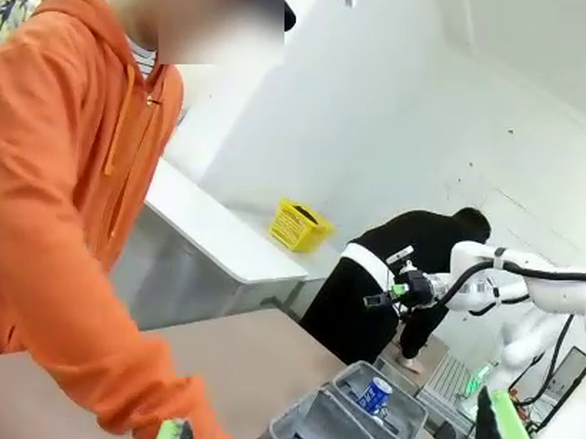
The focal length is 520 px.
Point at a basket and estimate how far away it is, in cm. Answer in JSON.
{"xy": [299, 225], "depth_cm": 265.8}
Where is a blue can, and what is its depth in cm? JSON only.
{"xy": [379, 392], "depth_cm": 110.9}
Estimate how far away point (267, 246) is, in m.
2.10
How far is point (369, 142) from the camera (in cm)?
363.9
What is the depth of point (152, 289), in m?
2.51
